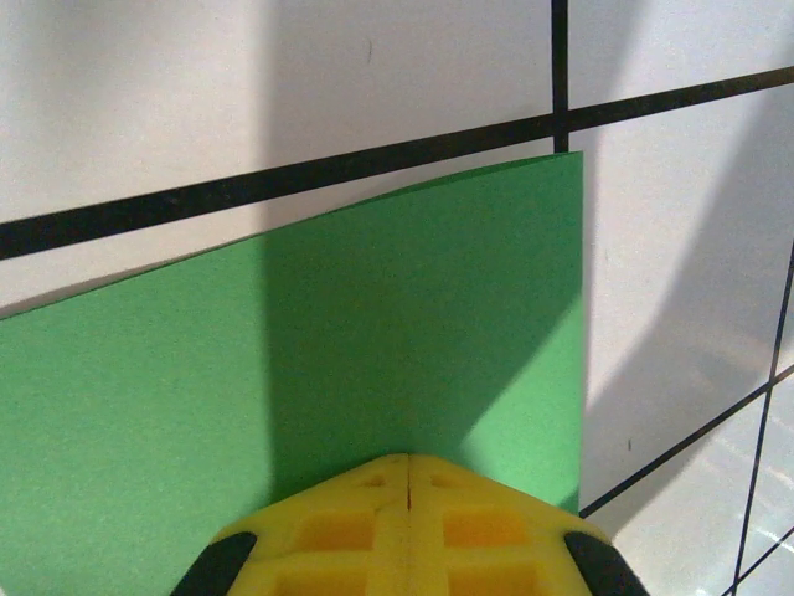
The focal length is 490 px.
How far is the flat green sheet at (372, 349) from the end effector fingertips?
3 centimeters

